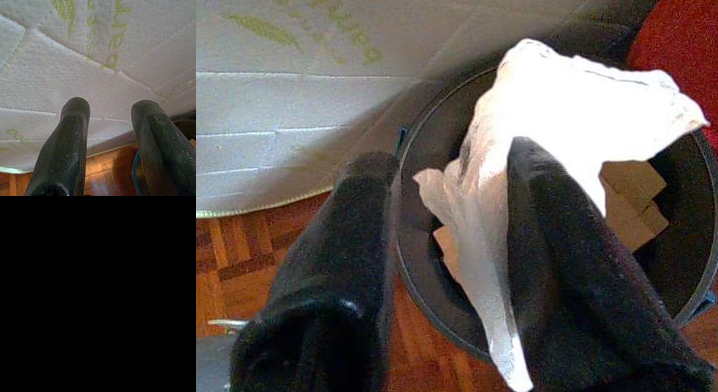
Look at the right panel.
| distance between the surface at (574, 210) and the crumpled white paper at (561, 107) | 6.6 cm |
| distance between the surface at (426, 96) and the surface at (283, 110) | 13.7 cm |
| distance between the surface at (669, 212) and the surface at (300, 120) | 34.5 cm |
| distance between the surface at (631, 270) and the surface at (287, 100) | 30.6 cm |
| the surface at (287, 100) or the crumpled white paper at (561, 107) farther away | The surface at (287, 100) |
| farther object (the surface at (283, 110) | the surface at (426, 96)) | The surface at (426, 96) |
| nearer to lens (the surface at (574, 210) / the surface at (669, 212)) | The surface at (574, 210) |
